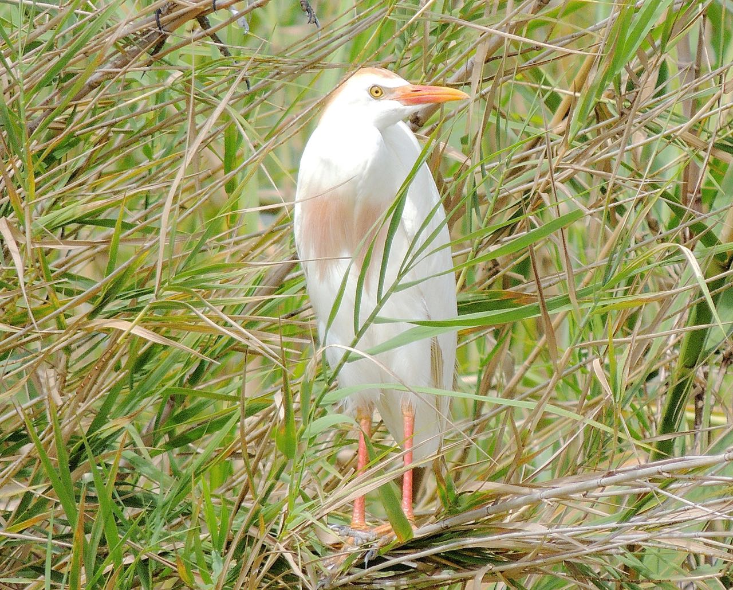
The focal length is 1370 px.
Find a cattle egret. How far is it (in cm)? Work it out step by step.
Location: (416, 262)
Opposite edges: (361, 71), (412, 522)
Span in pixels = √((412 - 361)² + (522 - 71)²) = 454 px
Real span ≈ 33.0 cm
Depth = focal length · real span / span in pixels = 1370 · 33.0 / 454 = 99.6 cm
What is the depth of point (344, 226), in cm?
102.6
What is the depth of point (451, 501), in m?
0.821
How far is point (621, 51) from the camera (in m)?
0.815
